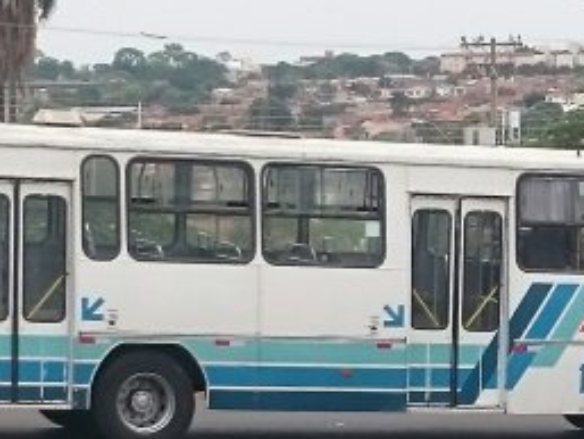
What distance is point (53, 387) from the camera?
1567cm

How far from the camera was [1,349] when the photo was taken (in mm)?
15552

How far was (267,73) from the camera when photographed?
73.7m

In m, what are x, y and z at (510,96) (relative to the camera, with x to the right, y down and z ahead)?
(8.45, -4.75, 77.27)

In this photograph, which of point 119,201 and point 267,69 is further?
point 267,69

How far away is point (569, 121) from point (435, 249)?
97.8 ft

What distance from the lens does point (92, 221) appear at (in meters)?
15.9

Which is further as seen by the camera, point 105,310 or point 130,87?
point 130,87

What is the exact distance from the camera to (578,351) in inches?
675

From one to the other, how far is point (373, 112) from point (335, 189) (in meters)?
52.2

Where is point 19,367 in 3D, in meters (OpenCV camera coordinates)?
(-2.13, 1.15, 15.57)

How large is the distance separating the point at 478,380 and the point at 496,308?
638mm

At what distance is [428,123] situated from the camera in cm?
6008

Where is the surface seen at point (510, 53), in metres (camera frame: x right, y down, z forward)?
(7.97, -6.06, 72.91)

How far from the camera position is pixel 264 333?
16.2 meters

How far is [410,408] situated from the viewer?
16.6m

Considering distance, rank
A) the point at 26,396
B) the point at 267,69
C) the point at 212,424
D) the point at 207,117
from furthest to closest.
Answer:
the point at 267,69 > the point at 207,117 > the point at 212,424 > the point at 26,396

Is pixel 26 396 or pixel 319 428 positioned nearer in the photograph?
pixel 26 396

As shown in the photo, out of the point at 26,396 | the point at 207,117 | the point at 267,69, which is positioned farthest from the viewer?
the point at 267,69

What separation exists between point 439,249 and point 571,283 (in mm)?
1232

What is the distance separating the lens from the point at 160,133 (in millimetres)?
16199

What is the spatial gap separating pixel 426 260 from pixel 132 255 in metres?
2.54

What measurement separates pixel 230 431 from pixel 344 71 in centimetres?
6183
